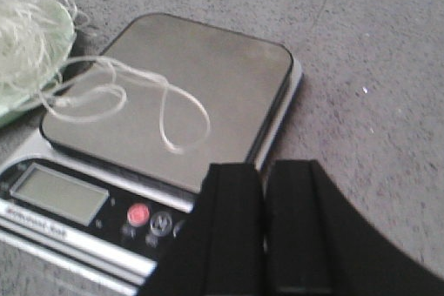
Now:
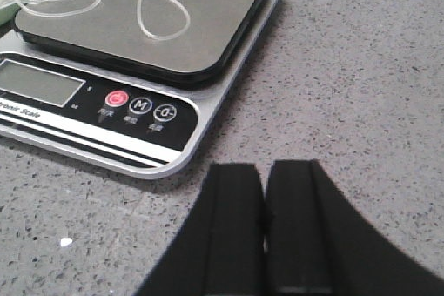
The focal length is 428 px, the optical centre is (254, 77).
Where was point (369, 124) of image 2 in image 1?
hidden
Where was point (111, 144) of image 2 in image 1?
[133, 272]
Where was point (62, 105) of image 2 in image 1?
[87, 223]
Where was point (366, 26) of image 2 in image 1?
[384, 112]
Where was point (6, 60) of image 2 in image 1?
[34, 166]
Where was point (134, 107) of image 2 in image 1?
[155, 226]
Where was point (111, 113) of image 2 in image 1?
[132, 234]
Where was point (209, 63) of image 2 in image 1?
hidden
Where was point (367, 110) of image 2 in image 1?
[383, 219]
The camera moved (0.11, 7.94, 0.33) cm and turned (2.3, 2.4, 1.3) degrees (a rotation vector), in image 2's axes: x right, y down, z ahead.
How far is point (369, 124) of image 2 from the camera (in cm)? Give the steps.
In image 1: hidden, so can't triangulate
Depth by eye ≈ 26.3 cm
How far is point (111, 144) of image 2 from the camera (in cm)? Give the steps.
In image 1: (133, 272)
Lens distortion: small
Without the rotation = (133, 272) rotated by (-2.3, -2.4, -1.3) degrees = (116, 299)
Parallax in y = 299 − 144 = 155 px
Pixels from centre = 299 − 77 = 222 px
Depth = (focal length × move down − pixels from centre × move ahead) ÷ parallax = (428 × 7.94 − 222 × 0.33) ÷ 155 = (3398.32 − 73.26) ÷ 155 = 3325.06 ÷ 155 = 21.5 cm
